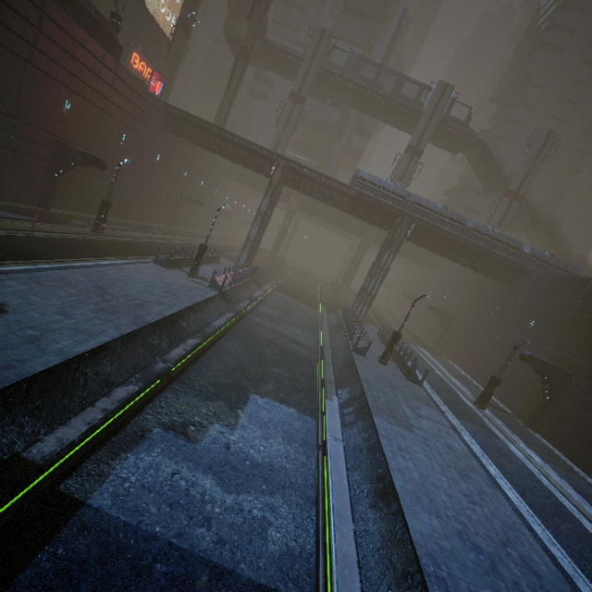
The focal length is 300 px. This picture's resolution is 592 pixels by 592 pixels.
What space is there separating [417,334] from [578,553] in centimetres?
3670

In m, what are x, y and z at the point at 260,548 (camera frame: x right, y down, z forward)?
(-0.80, 5.66, 6.62)

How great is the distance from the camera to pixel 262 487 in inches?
322

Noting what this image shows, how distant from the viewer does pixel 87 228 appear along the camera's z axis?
21547 mm

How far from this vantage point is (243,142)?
29.8 m

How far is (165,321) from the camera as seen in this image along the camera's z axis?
13172 millimetres

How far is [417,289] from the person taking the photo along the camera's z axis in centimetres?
5503

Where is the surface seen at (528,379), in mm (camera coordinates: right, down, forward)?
(18678, 6721, 23766)

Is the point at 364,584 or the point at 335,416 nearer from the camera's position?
the point at 364,584

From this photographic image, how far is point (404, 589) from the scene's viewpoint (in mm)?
6473

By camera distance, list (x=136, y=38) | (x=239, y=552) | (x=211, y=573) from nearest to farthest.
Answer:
(x=211, y=573)
(x=239, y=552)
(x=136, y=38)

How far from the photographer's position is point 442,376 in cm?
2528

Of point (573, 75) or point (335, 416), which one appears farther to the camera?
point (573, 75)

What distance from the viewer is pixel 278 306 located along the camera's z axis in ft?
94.2

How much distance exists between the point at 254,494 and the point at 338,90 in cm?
4748

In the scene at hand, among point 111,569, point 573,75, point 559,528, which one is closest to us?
point 111,569

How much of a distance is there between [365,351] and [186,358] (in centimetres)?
1267

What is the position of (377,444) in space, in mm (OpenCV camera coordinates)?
(3044, 5521, 11008)

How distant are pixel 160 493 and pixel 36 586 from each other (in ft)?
7.83

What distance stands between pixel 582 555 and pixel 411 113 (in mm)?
44420

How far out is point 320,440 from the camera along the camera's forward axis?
10977mm

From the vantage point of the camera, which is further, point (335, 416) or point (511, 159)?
point (511, 159)

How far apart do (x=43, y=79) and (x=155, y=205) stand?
17220 millimetres
